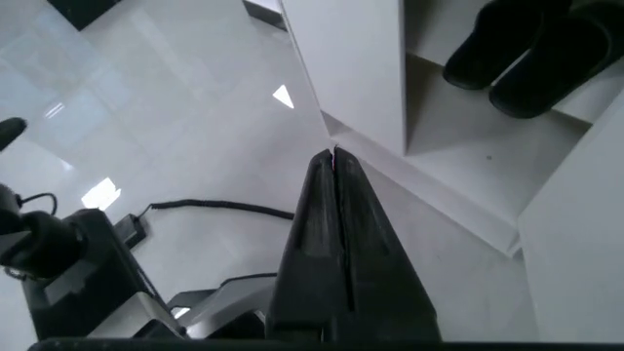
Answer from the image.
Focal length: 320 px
**Is the separation between the spot at pixel (x=513, y=208) and the camera under 100 cm? Yes or no?**
Yes.

**Quick one: the spot at pixel (x=506, y=308) or the spot at pixel (x=460, y=42), which is farther out from the camera?**
The spot at pixel (x=506, y=308).

**please estimate depth for the spot at pixel (x=530, y=112)**
~40.3 cm.

**Using depth, how far is the spot at pixel (x=513, y=208) from the spot at pixel (x=530, y=112)?**
~25.1 cm.

**I'm wondering how far the spot at pixel (x=240, y=301) is from the spot at pixel (x=460, y=42).**
~55.6 cm.

**How far is the spot at pixel (x=444, y=194) from me, looking through this camera?**
~73.4 cm.

